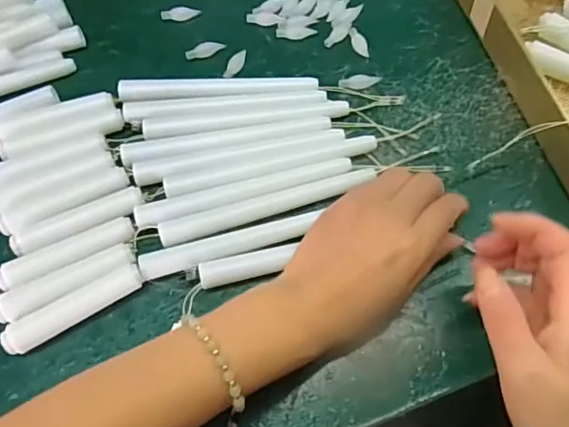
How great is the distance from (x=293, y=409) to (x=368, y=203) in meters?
0.130

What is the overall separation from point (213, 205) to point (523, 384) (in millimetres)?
217

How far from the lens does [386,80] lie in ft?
1.346

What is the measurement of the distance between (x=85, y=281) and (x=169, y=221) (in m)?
0.065

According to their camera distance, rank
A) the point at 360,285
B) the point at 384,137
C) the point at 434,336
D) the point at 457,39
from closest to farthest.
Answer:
the point at 360,285, the point at 434,336, the point at 384,137, the point at 457,39

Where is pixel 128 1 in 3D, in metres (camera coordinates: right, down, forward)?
(-0.132, -0.181, 0.459)

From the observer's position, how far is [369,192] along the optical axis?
0.315m

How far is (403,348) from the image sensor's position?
0.327 meters

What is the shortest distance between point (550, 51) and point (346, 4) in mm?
161

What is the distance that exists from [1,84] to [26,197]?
0.360ft

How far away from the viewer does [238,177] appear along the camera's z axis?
14.81 inches

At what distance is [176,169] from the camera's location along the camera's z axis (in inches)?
14.86

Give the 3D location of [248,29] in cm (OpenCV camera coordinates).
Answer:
(-2.9, -15.0, 43.7)

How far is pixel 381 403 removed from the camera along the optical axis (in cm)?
31.5

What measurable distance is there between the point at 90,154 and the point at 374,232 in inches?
8.51

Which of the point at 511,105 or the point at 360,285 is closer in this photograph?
the point at 360,285

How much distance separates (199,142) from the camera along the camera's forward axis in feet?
1.264

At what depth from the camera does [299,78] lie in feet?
1.340

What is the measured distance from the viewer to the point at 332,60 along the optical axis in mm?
422

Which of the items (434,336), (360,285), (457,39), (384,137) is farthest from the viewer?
(457,39)

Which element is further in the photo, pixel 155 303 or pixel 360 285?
pixel 155 303

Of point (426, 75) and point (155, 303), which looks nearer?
point (155, 303)

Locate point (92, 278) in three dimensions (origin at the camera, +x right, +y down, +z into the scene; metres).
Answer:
(-0.124, 0.042, 0.349)
